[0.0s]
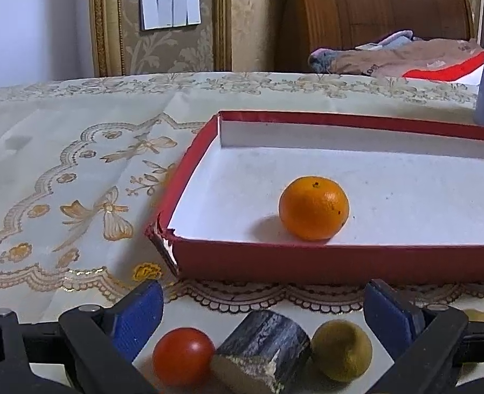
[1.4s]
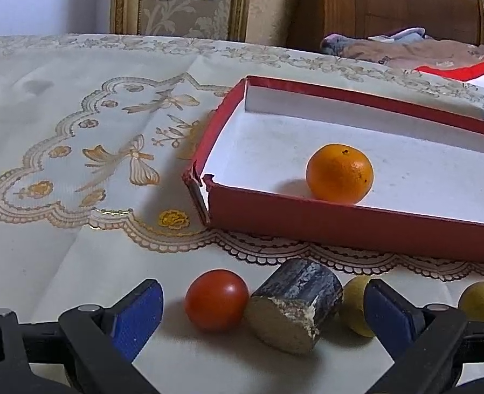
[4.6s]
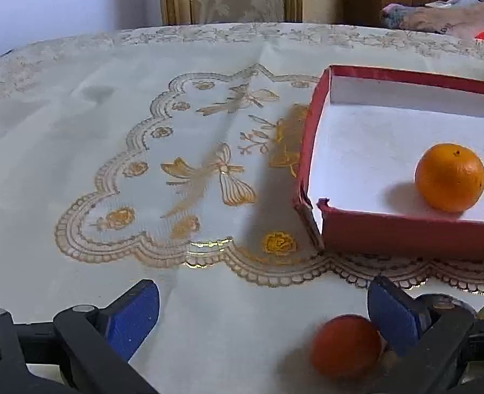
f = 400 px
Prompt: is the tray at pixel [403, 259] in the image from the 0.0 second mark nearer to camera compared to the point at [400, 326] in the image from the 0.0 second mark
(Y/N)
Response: N

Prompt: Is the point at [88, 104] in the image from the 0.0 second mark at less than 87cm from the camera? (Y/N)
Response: Y

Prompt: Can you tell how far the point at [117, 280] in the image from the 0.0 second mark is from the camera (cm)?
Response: It's roughly 22.3cm from the lens.

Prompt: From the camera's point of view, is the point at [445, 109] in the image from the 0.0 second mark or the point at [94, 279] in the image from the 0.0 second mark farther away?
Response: The point at [445, 109] in the image from the 0.0 second mark, I'd say.

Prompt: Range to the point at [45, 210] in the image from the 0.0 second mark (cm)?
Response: I'd say 28.7cm.

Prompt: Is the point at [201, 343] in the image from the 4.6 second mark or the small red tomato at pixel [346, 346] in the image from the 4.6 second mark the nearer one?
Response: The small red tomato at pixel [346, 346] in the image from the 4.6 second mark is nearer the lens.

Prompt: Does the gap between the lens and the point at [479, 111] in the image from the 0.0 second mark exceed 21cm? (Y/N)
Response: Y

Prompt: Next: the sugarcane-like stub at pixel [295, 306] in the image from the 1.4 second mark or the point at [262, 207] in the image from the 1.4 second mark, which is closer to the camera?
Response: Should be the sugarcane-like stub at pixel [295, 306] in the image from the 1.4 second mark.

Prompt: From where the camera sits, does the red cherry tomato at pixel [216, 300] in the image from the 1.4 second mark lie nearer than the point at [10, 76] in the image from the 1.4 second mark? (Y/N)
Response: Y

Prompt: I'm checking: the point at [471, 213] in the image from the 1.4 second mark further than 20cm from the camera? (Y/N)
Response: Y

